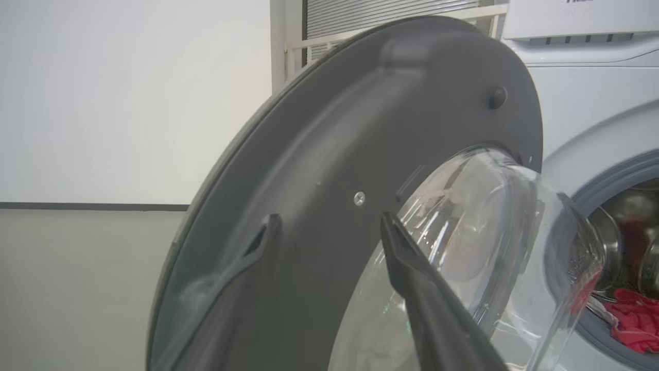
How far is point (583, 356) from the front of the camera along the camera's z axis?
1.280 feet

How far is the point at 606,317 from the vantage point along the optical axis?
1.266 feet

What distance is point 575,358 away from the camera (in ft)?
1.31

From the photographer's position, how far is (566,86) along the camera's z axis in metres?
0.33

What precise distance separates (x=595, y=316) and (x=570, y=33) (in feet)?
1.45

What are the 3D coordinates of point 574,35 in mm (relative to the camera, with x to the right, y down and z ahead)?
(319, -215, 304)

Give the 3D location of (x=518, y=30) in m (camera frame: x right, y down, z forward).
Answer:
(0.268, -0.243, 0.340)

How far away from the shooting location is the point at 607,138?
1.049 ft

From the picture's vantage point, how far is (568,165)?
13.96 inches

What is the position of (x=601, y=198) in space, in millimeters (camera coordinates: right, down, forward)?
(408, -2, 357)

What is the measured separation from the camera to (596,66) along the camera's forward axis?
0.30 meters

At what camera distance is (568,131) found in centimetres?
33.9

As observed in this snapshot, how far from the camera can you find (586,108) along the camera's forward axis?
320 millimetres

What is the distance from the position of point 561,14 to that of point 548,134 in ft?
0.52
